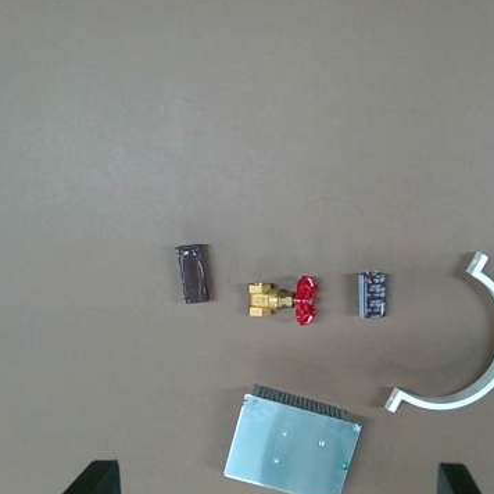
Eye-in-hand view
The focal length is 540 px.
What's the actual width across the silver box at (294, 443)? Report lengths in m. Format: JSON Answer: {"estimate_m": 0.128}
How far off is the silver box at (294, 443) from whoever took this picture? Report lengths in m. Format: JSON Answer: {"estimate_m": 0.581}
